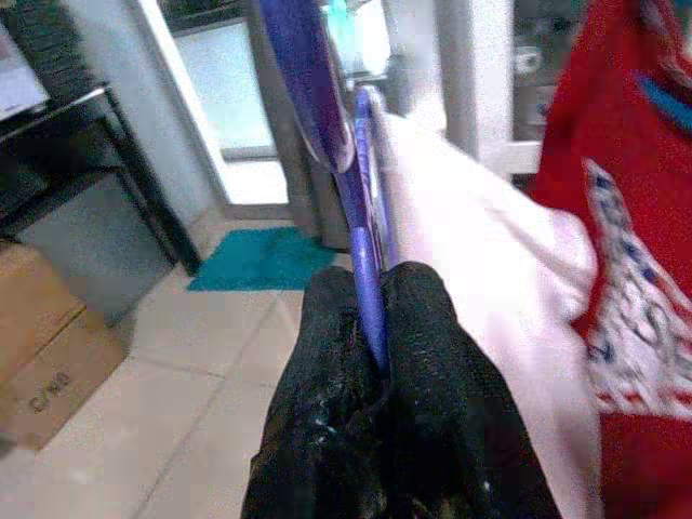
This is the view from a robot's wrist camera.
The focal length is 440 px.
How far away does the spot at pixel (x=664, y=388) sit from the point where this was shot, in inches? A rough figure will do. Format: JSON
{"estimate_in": 12}
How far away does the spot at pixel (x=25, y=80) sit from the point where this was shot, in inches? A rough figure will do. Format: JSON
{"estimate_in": 40}
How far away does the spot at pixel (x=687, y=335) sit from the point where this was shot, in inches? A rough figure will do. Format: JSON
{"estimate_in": 11}
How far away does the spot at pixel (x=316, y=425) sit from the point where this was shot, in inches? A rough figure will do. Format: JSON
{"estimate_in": 2}
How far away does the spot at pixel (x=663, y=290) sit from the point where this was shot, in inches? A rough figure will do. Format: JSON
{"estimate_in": 11}
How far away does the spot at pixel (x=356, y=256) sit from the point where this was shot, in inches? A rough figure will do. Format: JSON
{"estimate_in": 3}
